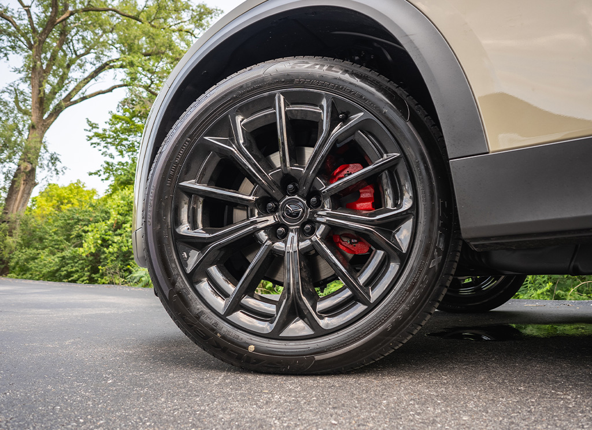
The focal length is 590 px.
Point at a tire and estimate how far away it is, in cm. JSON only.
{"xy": [300, 218], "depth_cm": 132.6}
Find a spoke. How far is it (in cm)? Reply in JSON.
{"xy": [296, 289], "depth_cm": 130.1}
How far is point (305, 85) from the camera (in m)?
1.339
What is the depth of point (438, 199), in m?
1.235
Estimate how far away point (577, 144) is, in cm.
109.9
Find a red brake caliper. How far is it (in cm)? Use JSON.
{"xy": [359, 204], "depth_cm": 139.0}
